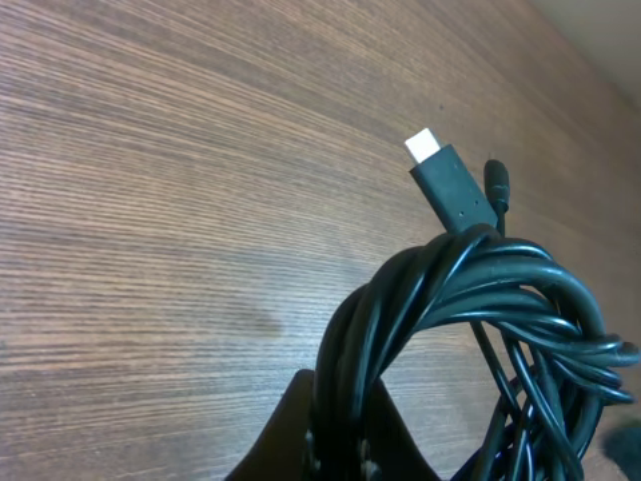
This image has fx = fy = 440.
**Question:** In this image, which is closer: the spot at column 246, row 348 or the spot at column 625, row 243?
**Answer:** Should be the spot at column 246, row 348.

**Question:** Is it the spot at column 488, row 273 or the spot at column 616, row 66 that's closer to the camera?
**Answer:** The spot at column 488, row 273 is nearer.

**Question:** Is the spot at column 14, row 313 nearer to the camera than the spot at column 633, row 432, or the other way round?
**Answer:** The spot at column 633, row 432, I think.

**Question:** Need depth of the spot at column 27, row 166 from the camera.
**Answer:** Depth: 0.181 m.

